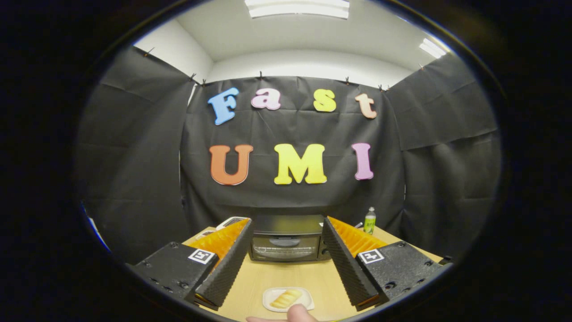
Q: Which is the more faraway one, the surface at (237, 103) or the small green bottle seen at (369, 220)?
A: the surface at (237, 103)
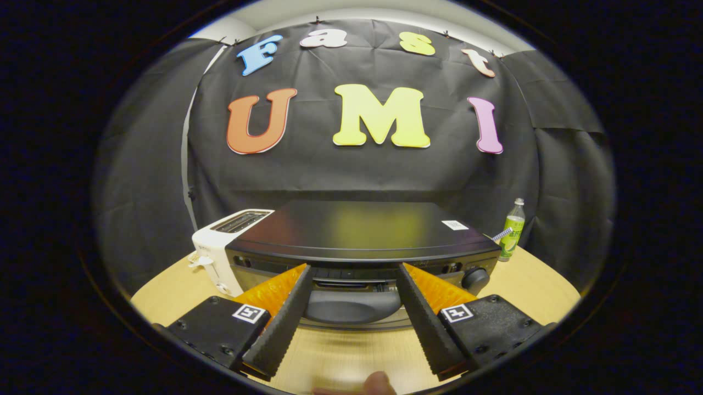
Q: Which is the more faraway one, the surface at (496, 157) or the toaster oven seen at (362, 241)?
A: the surface at (496, 157)
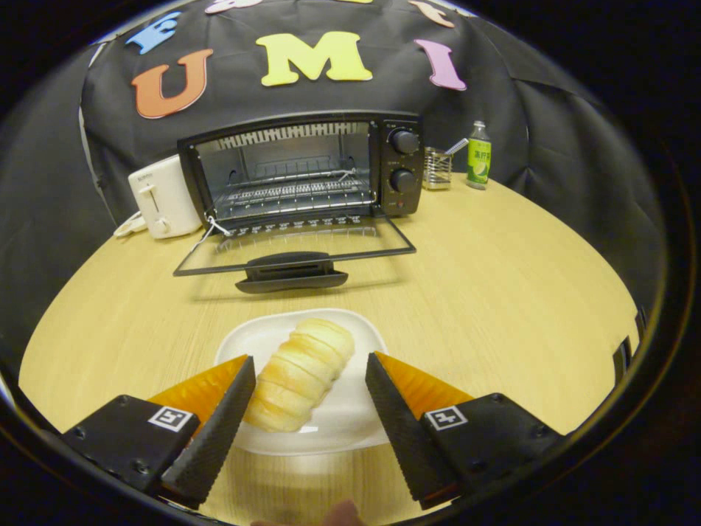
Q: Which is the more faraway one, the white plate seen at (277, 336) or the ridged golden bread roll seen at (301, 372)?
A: the white plate
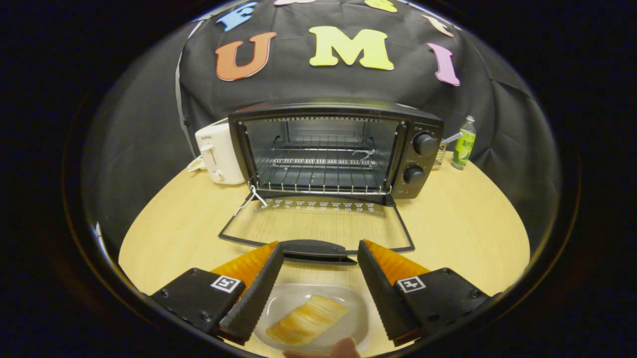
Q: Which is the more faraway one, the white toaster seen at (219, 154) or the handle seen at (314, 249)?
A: the white toaster
